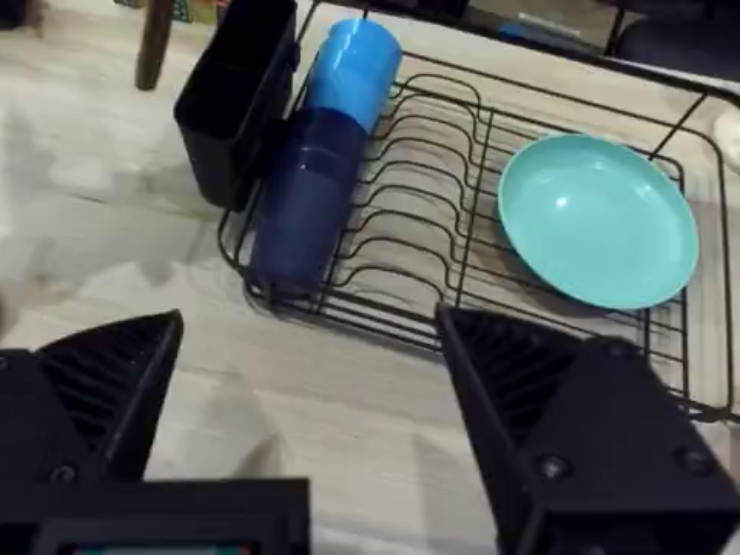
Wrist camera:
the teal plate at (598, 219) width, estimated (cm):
17.6
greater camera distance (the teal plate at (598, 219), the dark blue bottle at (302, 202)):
teal plate
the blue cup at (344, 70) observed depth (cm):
47.6
